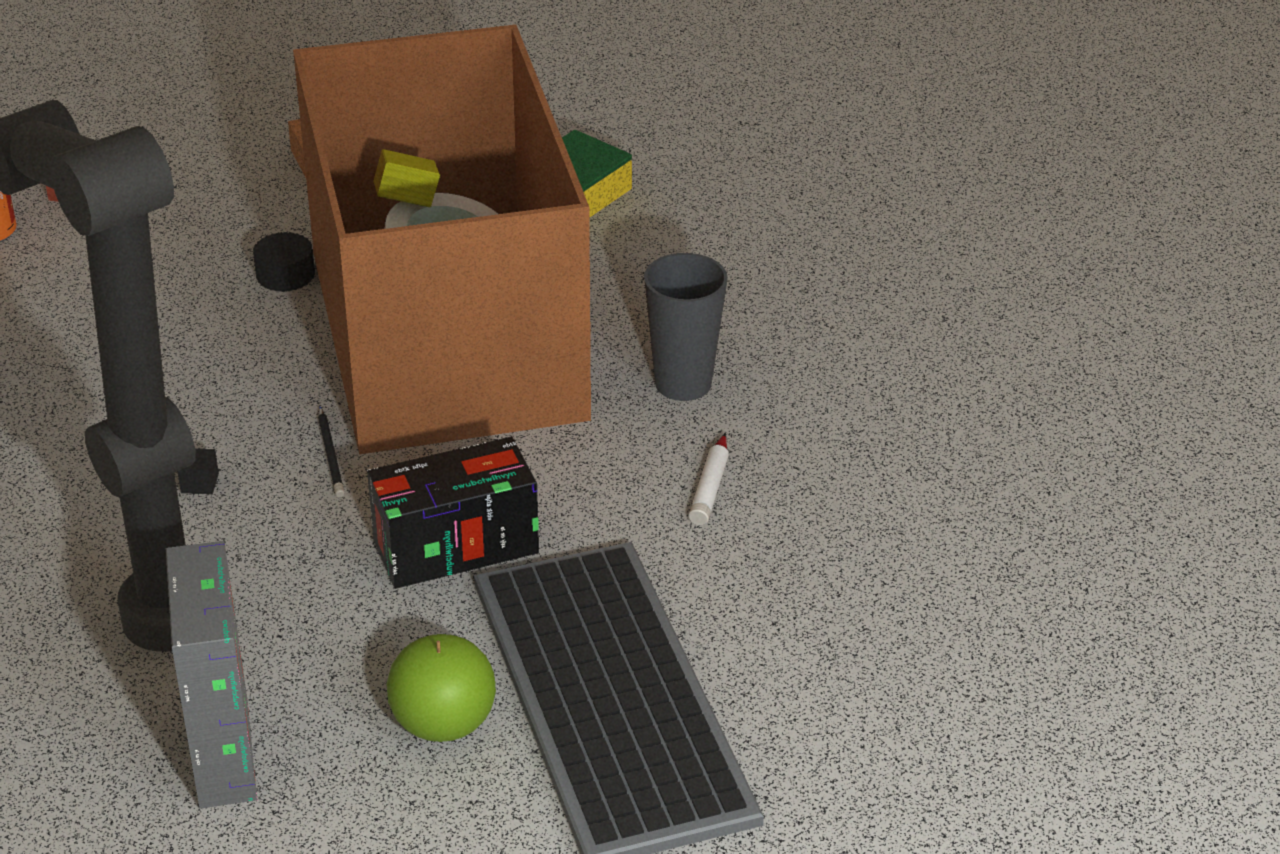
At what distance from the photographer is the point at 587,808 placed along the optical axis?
1.60 meters

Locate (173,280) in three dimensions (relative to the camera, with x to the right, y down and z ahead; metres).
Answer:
(-0.432, -0.136, 2.120)

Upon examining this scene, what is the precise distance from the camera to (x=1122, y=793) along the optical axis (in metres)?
1.64

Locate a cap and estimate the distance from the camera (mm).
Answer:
(284, 261), 2094 mm

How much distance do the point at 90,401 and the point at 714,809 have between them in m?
0.71

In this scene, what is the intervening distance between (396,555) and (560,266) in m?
0.27

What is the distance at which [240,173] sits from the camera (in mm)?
2261

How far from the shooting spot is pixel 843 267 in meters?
2.14

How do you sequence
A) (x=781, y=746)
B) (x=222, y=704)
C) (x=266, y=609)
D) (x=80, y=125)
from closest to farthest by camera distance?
(x=222, y=704) < (x=781, y=746) < (x=266, y=609) < (x=80, y=125)

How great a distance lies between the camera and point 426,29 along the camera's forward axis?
8.149ft

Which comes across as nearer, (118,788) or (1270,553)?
(118,788)

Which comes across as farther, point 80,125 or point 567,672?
point 80,125

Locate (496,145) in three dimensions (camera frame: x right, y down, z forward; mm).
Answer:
(-133, -261, 2119)

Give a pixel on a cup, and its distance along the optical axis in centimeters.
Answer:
(684, 322), 192.3 centimeters

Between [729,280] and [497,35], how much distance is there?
31.0cm

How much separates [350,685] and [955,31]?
1138 mm

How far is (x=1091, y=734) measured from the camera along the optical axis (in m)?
1.69

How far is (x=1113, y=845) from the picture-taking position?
5.264 feet

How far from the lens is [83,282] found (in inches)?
83.34
